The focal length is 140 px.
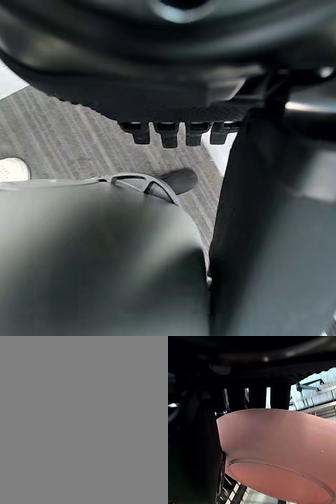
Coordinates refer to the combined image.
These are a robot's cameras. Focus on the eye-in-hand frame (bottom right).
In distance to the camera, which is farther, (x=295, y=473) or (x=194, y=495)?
(x=295, y=473)

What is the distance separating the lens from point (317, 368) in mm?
64

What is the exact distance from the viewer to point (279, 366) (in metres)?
0.064

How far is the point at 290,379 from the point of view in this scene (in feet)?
0.260

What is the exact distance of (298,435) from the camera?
8.1 cm

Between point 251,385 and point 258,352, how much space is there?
3.2 centimetres

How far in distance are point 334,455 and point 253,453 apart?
1.83 inches

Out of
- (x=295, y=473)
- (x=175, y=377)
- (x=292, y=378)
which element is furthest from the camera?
(x=295, y=473)

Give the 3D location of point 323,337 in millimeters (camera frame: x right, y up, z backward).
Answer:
(23, 27, -48)

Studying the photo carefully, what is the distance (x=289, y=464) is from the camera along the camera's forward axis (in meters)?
0.084

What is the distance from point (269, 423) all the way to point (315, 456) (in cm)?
3.3

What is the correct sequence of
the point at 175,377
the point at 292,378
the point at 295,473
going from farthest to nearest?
the point at 295,473 → the point at 292,378 → the point at 175,377

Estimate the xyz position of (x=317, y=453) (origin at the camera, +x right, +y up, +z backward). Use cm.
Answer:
(3.7, -1.9, -8.0)

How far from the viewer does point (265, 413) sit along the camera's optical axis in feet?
0.294

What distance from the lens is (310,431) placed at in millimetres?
80

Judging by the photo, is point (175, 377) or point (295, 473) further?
point (295, 473)

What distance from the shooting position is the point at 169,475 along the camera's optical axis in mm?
53

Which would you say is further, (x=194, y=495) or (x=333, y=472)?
(x=333, y=472)

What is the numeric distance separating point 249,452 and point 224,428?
2.4 cm

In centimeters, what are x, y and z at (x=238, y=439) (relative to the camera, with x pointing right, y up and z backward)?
(-0.9, -1.3, -9.0)

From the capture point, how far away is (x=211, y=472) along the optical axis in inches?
2.51

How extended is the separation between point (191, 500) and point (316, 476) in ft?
0.236
